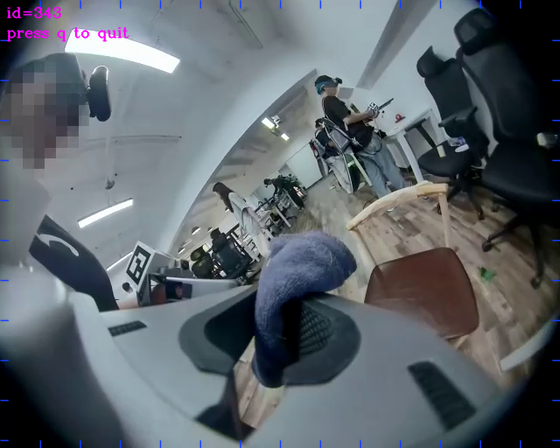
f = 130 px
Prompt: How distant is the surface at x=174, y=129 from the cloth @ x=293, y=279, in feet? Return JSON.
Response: {"result_ft": 11.6}

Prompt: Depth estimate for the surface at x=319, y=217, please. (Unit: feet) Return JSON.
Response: {"result_ft": 9.0}

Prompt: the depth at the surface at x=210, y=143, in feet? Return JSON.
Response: {"result_ft": 7.4}

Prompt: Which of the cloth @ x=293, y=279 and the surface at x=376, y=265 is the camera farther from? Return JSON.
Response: {"result": "surface at x=376, y=265"}

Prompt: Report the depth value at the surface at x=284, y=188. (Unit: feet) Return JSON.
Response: {"result_ft": 14.1}

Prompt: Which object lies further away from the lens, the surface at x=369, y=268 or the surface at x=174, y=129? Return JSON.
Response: {"result": "surface at x=174, y=129"}

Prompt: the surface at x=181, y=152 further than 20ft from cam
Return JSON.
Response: {"result": false}

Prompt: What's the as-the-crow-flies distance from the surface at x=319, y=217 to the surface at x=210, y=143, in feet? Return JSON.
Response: {"result_ft": 8.9}

